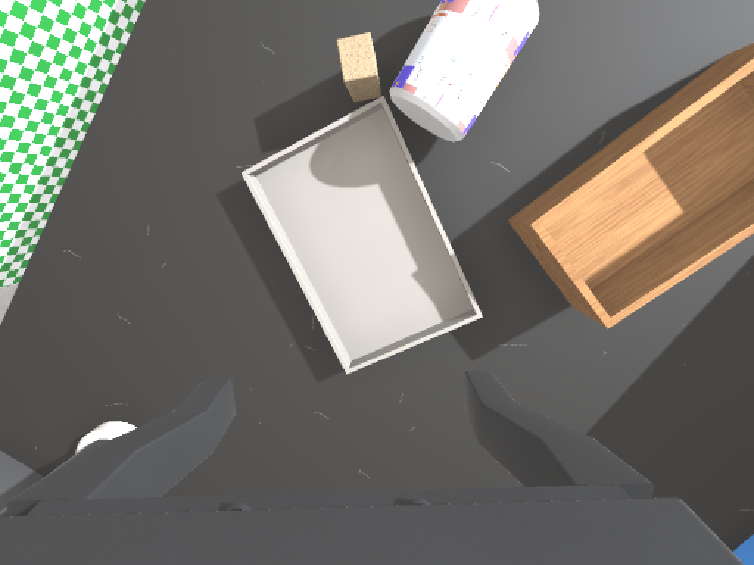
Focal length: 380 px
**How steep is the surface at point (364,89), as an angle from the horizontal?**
90 deg

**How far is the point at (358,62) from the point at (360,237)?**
0.15 m

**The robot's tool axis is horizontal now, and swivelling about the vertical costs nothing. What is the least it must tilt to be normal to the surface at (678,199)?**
90 deg

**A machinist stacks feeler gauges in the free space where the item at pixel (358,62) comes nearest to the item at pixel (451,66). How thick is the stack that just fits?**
0.01 m

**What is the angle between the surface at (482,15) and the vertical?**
89 deg

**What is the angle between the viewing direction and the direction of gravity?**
13 deg

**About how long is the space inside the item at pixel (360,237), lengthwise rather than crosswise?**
0.21 m

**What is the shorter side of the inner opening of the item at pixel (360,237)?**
0.14 m

